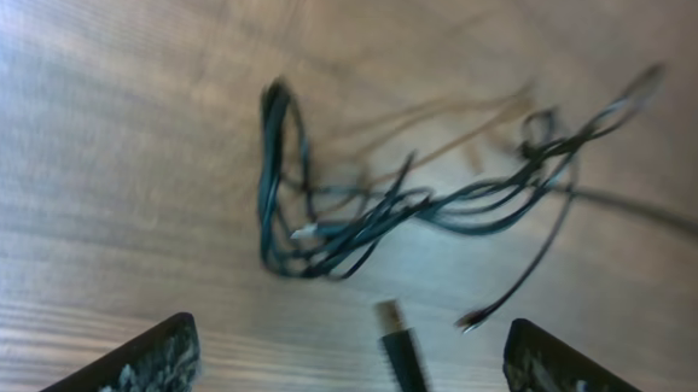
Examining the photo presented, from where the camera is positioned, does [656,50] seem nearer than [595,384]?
No

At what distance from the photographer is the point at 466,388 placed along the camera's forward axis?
35.2 cm

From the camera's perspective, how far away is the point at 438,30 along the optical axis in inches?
10.36

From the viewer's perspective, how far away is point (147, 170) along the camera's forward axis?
0.209m

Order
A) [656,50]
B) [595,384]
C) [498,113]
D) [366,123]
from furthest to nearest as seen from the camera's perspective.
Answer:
[656,50], [498,113], [366,123], [595,384]

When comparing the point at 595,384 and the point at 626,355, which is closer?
the point at 595,384

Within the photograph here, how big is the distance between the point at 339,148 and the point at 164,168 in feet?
0.336

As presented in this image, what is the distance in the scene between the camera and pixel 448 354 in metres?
0.332

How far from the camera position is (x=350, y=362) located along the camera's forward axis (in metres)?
0.291

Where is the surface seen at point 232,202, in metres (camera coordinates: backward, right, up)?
(-0.231, -0.068, -0.004)

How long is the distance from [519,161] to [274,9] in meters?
0.222

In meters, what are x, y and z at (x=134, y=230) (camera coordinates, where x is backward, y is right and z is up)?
(-0.212, -0.116, -0.019)

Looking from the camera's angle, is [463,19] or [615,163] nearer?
[463,19]

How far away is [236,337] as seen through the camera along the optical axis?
25.0 centimetres

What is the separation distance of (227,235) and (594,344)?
0.421m

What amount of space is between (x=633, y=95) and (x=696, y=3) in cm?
11.8

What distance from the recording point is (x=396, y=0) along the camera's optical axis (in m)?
0.246

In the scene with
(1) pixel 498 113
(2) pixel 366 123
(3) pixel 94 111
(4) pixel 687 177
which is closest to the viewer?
(3) pixel 94 111

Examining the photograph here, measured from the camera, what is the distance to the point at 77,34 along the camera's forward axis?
0.185 metres

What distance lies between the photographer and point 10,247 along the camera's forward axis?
0.628ft

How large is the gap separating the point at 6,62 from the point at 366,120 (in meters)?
0.182

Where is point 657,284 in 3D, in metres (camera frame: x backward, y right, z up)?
(-0.456, 0.370, -0.106)

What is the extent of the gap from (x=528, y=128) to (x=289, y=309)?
0.234 m
